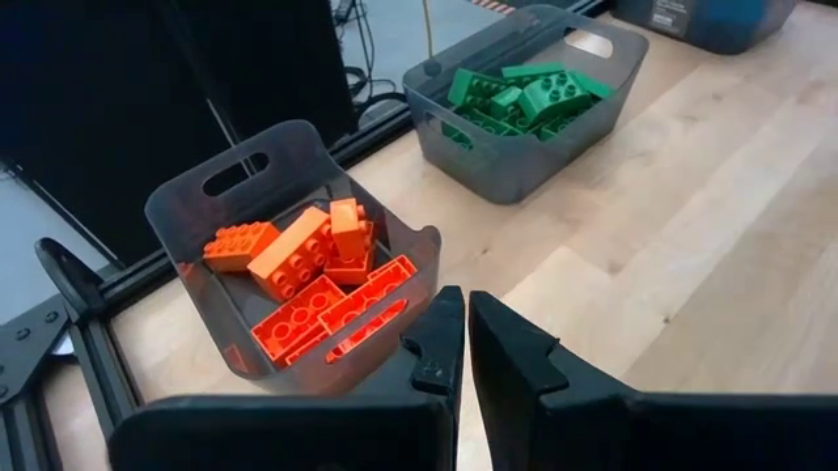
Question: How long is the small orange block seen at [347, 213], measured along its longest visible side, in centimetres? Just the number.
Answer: 4.5

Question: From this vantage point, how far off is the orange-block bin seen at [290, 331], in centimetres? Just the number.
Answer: 28.8

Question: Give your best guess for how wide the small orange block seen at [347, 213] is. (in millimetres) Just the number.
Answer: 23

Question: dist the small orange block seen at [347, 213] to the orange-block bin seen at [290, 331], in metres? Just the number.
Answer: 0.091

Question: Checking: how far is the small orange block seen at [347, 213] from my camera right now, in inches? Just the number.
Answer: 12.1

